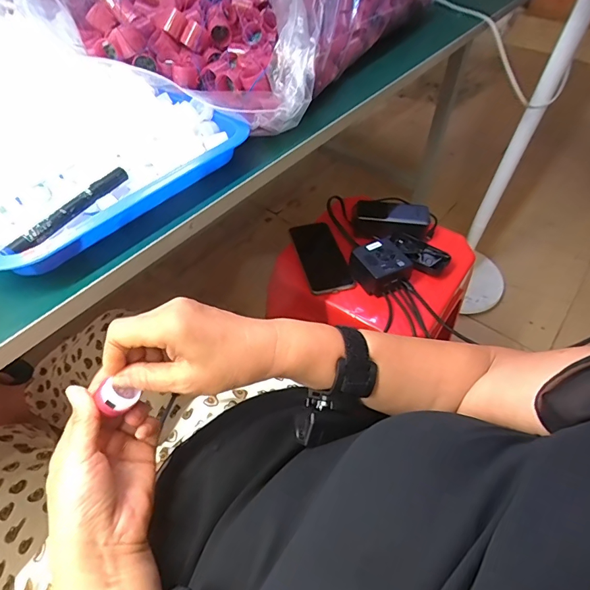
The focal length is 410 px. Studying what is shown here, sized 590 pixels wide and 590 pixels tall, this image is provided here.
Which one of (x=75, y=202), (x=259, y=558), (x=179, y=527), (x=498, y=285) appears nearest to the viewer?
(x=259, y=558)

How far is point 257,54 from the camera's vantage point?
51.0 centimetres

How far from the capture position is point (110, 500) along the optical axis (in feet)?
0.93

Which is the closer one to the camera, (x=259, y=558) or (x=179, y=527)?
(x=259, y=558)

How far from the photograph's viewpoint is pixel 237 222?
137.0cm

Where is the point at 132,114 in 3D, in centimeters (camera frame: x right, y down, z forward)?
(-18.0, -19.9, 45.2)

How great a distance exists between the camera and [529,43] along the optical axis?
1507 millimetres

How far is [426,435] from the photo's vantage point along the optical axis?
10.98 inches

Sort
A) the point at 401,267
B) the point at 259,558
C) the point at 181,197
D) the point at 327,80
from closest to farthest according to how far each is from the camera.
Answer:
the point at 259,558 → the point at 181,197 → the point at 327,80 → the point at 401,267

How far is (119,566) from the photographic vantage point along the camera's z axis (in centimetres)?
27.0

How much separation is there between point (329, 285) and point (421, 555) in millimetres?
491

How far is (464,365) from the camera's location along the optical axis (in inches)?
13.94

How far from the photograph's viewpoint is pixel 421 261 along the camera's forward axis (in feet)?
2.28

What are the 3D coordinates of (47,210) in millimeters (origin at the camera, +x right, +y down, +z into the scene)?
(-237, -81, 392)

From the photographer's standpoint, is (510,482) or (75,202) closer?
(510,482)

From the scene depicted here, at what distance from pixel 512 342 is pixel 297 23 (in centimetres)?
103.9

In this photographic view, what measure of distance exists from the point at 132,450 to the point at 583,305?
54.10 inches

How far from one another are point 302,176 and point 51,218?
47.44 inches

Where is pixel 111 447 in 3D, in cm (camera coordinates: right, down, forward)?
(-14.9, 12.4, 33.2)

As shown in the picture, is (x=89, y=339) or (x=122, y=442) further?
(x=89, y=339)

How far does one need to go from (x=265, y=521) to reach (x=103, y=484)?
11.6 centimetres

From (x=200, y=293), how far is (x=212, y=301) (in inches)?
1.83

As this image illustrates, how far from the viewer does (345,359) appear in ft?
1.08
